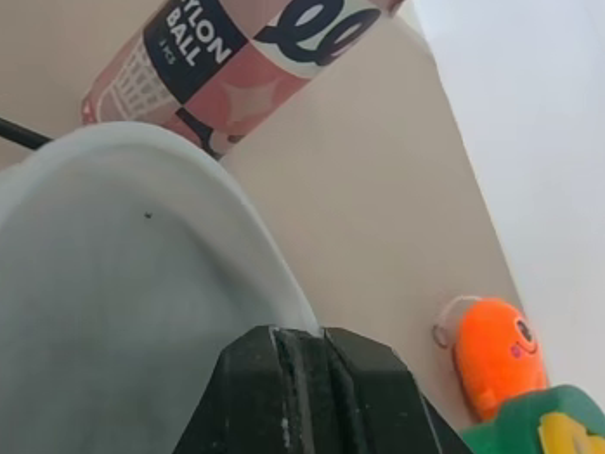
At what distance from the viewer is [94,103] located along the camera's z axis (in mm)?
307

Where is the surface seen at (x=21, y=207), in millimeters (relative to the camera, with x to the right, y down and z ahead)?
(-29, -2, 70)

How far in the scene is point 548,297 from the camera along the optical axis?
622 millimetres

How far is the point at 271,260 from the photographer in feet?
0.337

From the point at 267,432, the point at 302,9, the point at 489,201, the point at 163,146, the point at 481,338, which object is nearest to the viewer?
the point at 267,432

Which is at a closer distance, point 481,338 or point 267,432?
point 267,432

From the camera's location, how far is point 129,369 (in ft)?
0.344

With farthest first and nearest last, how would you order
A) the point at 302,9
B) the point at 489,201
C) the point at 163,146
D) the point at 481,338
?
the point at 489,201 → the point at 481,338 → the point at 302,9 → the point at 163,146

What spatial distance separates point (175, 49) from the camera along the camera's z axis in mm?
276

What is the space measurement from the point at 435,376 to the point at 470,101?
40.7 centimetres

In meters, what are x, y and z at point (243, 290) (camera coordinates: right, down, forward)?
(-0.009, 0.010, 0.103)

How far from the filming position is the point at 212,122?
28.8 cm

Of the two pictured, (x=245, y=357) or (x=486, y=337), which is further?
(x=486, y=337)

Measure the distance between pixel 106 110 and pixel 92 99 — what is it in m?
0.014

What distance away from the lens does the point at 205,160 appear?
10.0 cm

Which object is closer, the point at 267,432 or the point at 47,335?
the point at 267,432

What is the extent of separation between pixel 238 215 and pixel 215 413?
0.040m

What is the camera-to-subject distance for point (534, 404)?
29.2 cm

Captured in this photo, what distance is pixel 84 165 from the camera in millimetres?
83

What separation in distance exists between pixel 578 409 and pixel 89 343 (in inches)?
10.03

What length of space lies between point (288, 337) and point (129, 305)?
0.096 ft

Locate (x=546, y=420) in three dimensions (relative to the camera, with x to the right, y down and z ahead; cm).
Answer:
(9.8, 7.8, 28.0)
